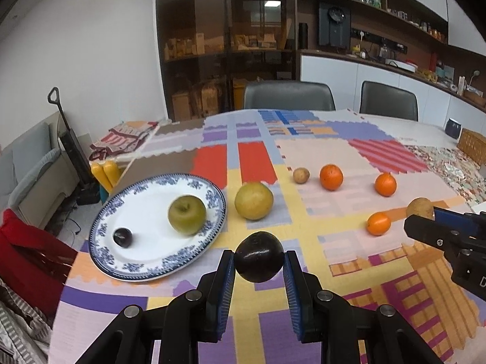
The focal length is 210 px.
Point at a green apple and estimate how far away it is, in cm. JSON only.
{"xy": [187, 214], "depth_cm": 23.0}
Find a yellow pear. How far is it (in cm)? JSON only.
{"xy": [253, 200], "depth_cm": 25.6}
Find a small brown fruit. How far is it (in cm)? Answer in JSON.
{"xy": [300, 175], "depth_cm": 33.0}
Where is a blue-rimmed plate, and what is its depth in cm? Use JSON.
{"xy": [207, 238], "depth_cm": 23.9}
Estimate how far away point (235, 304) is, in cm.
19.0
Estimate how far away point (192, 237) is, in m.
0.248
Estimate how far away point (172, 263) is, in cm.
20.9
